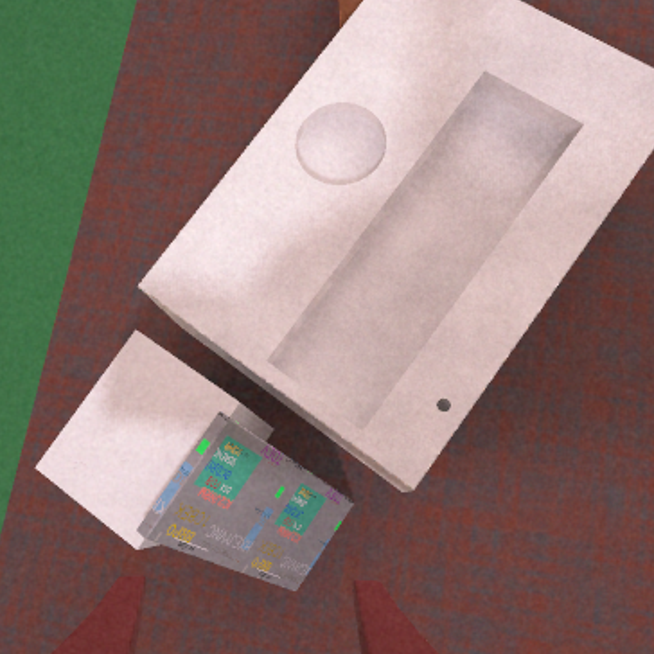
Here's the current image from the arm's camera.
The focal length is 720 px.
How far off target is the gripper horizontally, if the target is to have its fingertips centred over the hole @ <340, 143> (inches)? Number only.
5.7
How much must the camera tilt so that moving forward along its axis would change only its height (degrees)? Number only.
14
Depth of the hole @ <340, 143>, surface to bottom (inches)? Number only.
0.3
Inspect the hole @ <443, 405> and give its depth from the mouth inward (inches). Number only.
0.3
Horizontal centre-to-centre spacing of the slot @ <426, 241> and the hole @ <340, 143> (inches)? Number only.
1.9
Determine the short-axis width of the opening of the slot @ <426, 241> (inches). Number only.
1.6
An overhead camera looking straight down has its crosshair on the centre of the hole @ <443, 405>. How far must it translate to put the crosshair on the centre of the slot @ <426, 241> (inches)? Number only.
2.3
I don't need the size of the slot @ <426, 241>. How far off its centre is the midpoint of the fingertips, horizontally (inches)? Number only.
4.5
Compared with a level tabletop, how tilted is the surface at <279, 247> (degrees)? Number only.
0
